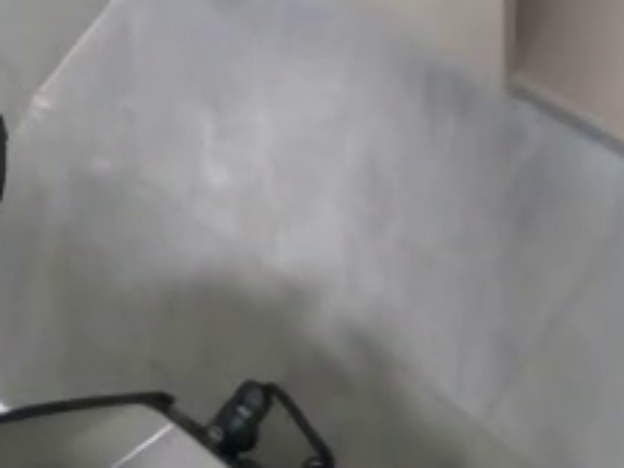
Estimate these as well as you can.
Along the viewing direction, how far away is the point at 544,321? 89.9 cm
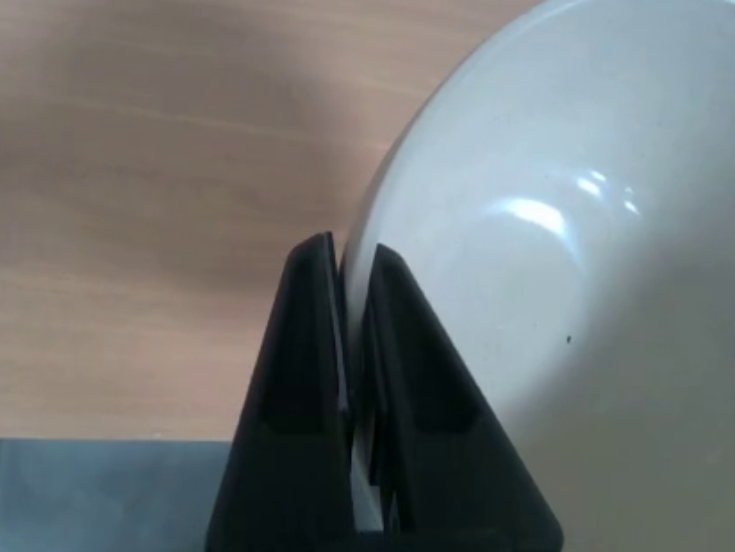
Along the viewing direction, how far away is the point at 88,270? 24.9 cm
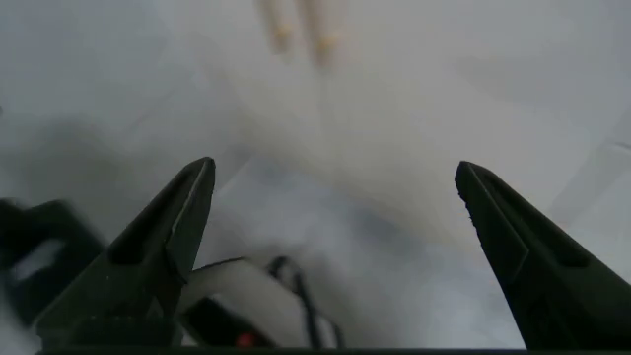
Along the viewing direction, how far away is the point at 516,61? 35.2 cm
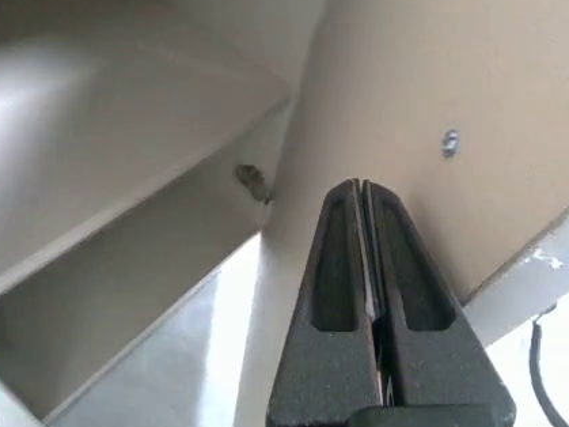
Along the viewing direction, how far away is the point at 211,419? 70.6 cm
